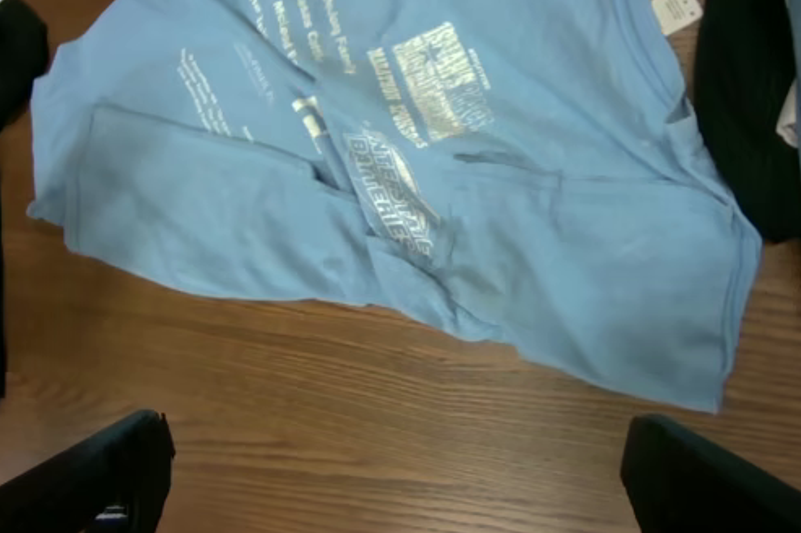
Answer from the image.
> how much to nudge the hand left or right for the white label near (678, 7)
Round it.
right by 7 in
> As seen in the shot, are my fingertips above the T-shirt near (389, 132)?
no
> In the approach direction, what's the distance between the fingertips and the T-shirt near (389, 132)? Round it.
13 in
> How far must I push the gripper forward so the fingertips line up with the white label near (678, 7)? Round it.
11 in
